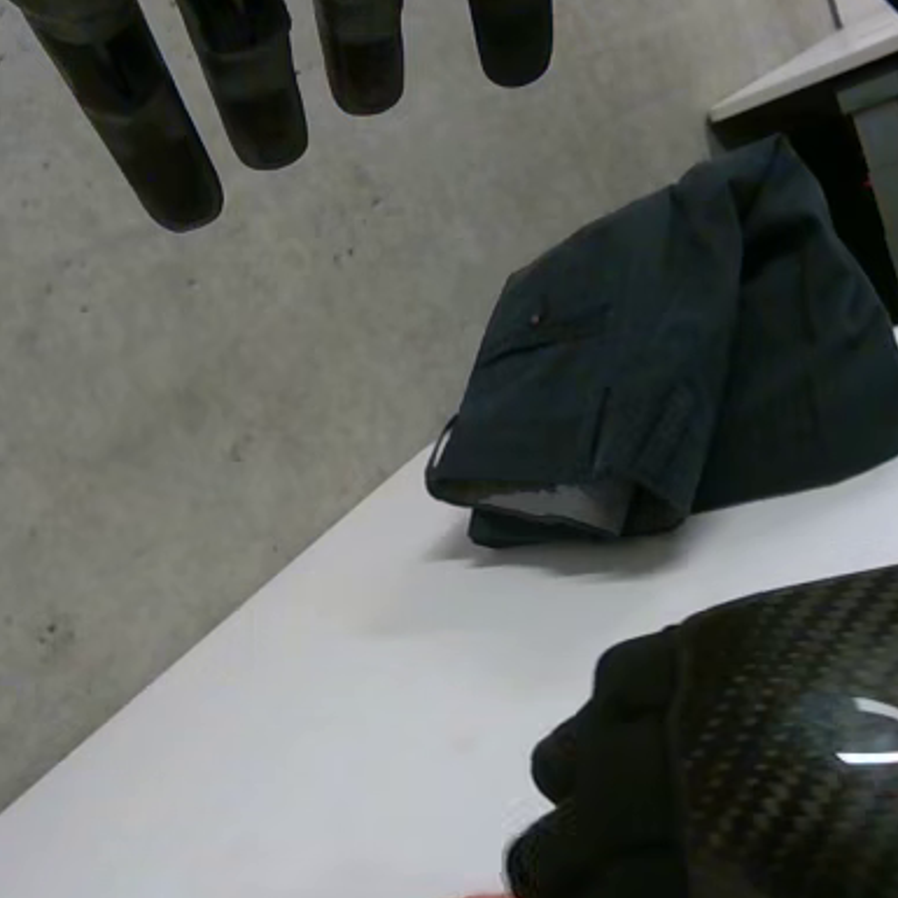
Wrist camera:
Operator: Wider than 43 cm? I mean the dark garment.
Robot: no
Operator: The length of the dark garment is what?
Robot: 30.8 cm
